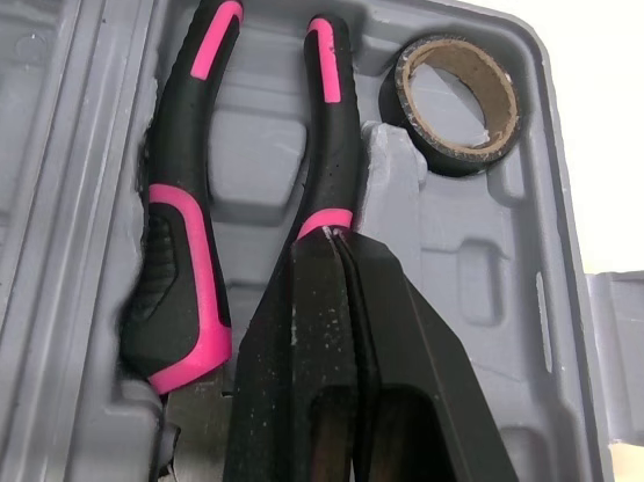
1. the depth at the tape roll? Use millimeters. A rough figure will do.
136mm.
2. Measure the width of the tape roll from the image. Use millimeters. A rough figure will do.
42mm.
